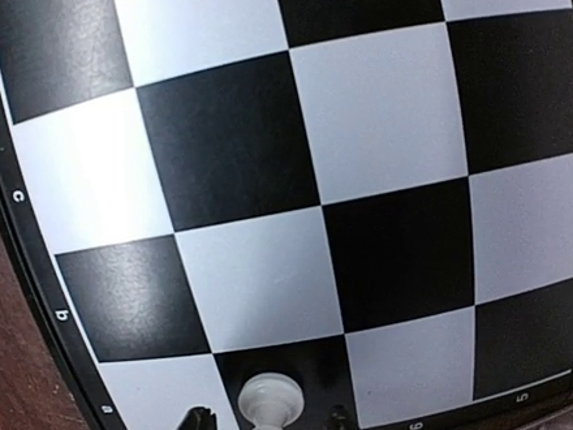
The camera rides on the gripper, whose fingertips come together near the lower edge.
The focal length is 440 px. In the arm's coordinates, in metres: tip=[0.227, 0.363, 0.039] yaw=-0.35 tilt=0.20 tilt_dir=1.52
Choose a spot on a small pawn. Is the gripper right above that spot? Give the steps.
Small pawn: at (270, 401)
Where the gripper would land: (268, 426)
Error right in the image ≈ 0.001 m
Error up in the image ≈ 0.004 m
Image right, in the arm's axes = (cos(yaw), sin(yaw)) = (cos(-0.35), sin(-0.35)) = (0.939, -0.343)
Image up, in the arm's axes = (-sin(yaw), cos(yaw)) = (0.343, 0.939)
Move = error right · image right + error up · image up = 0.001 · (0.939, -0.343) + 0.004 · (0.343, 0.939) = (0.002, 0.003) m
New position = tip + move = (0.227, 0.363) + (0.002, 0.003) = (0.229, 0.366) m
Distance to move = √(0.002² + 0.003²) = 0.004 m
Lined up (within 0.02 m)? 0.004 < 0.02, so yes
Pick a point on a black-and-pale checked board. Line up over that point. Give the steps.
Black-and-pale checked board: at (334, 134)
Where the gripper would land: (268, 426)
Error right in the image ≈ 0.014 m
Error up in the image ≈ 0.065 m
Image right, in the arm's axes = (cos(yaw), sin(yaw)) = (cos(-0.35), sin(-0.35)) = (0.939, -0.343)
Image up, in the arm's axes = (-sin(yaw), cos(yaw)) = (0.343, 0.939)
Move = error right · image right + error up · image up = 0.014 · (0.939, -0.343) + 0.065 · (0.343, 0.939) = (0.035, 0.056) m
New position = tip + move = (0.227, 0.363) + (0.035, 0.056) = (0.262, 0.419) m
Distance to move = √(0.035² + 0.056²) = 0.066 m
Already lined up (within 0.02 m)? 0.066 ≥ 0.02, so no
